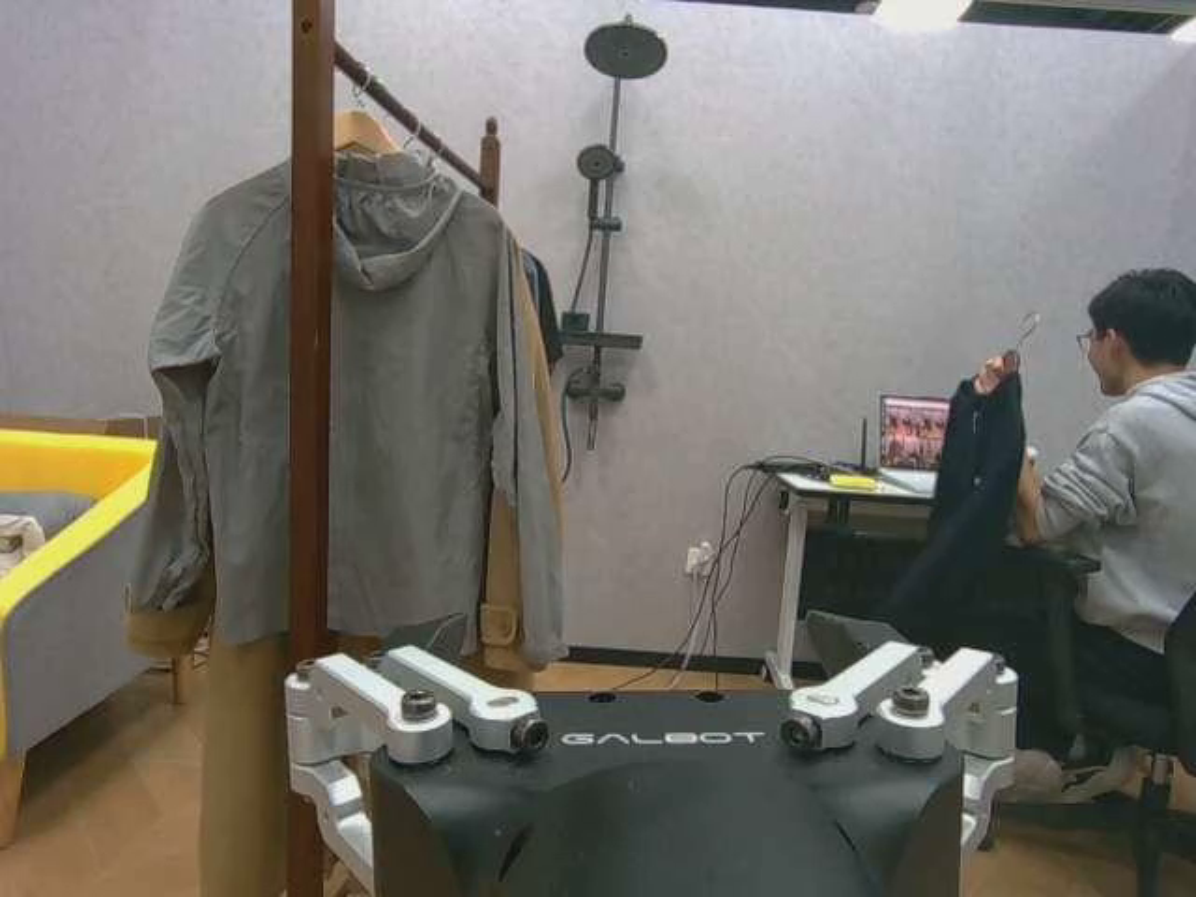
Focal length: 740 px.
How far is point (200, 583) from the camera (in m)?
1.022
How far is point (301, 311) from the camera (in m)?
0.921
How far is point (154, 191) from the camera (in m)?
2.409
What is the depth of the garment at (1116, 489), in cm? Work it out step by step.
Real span ≈ 44.0 cm
Opposite edges: (1116, 404), (1116, 628)
Span in pixels = 628 − 404 = 224 px
Depth = focal length × real span / span in pixels = 740 × 44.0 / 224 = 145.4 cm
